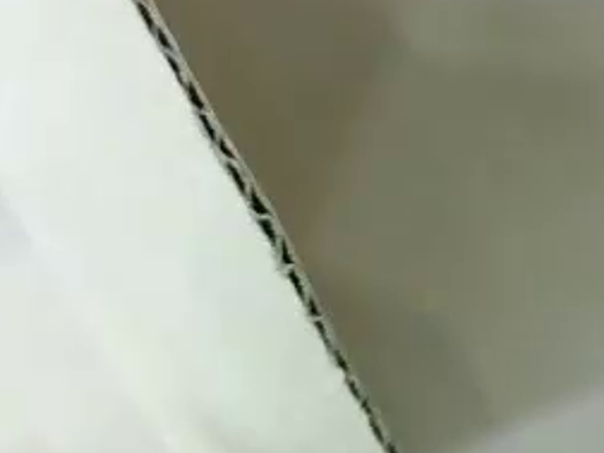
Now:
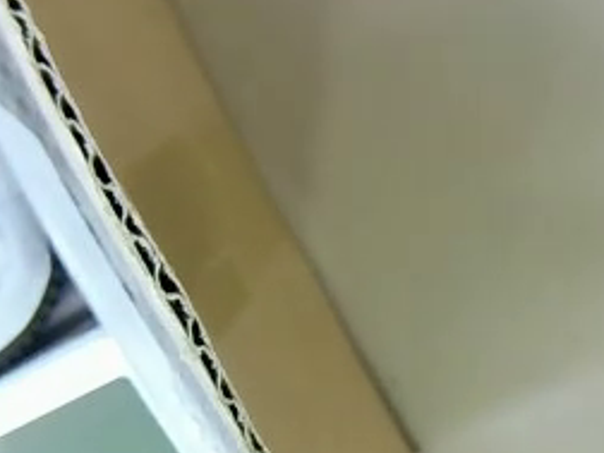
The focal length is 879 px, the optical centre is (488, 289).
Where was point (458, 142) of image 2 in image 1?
[449, 161]
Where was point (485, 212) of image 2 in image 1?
[479, 232]
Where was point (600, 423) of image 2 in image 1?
out of view
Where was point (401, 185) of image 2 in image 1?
[392, 206]
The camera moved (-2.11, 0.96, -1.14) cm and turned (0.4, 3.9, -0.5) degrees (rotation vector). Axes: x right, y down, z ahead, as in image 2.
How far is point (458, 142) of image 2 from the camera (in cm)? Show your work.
In image 1: (449, 161)
Lens distortion: small
Corrected for the turn = (449, 161) rotated by (-0.4, -3.9, 0.5) degrees = (390, 166)
Shift in x = 390 − 458 = -68 px
Pixels from centre = 390 − 488 = -98 px
Depth = (focal length × move right − pixels from centre × move ahead) ÷ shift = (879 × (-2.11) − (-98) × (-1.14)) ÷ (-68) = (-1854.69 − 111.72) ÷ (-68) = -1966.41 ÷ (-68) = 28.9 cm
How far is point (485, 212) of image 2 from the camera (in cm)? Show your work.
In image 1: (479, 232)
Lens distortion: small
Corrected for the turn = (479, 232) rotated by (-0.4, -3.9, 0.5) degrees = (420, 238)
Shift in x = 420 − 485 = -65 px
Pixels from centre = 420 − 488 = -68 px
Depth = (focal length × move right − pixels from centre × move ahead) ÷ shift = (879 × (-2.11) − (-68) × (-1.14)) ÷ (-65) = (-1854.69 − 77.52) ÷ (-65) = -1932.21 ÷ (-65) = 29.7 cm
